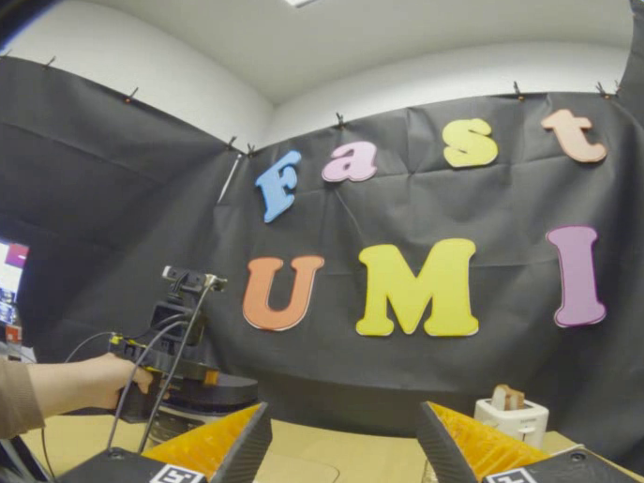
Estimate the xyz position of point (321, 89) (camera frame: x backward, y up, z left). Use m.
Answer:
(-2.899, 1.839, 0.038)

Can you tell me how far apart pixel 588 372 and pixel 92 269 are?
178.2cm

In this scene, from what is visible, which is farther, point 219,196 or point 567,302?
point 219,196

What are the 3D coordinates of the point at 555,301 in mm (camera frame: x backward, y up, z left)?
(-607, -143, -593)

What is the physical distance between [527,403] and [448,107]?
1265 mm

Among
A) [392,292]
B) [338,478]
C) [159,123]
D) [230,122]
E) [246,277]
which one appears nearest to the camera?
[338,478]

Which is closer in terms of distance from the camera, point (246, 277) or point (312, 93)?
point (246, 277)

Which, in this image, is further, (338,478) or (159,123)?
(159,123)

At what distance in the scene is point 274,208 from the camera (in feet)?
4.358

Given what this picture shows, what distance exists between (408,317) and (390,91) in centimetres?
232.1

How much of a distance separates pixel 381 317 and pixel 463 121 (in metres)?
0.922

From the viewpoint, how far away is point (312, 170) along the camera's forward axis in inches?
52.79

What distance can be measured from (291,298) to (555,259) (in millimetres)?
843

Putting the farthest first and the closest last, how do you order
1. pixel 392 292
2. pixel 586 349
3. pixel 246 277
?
pixel 246 277 → pixel 392 292 → pixel 586 349

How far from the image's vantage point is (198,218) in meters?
1.379

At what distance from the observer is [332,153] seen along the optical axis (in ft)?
4.414

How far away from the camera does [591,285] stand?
0.561 metres

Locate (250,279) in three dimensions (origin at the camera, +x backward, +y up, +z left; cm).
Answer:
(-117.6, -16.2, 27.9)

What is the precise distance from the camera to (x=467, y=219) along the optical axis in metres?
0.863

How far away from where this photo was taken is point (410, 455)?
53.3 cm

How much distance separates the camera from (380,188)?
1.088m

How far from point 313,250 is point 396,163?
489mm

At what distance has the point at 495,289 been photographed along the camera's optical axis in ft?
2.343
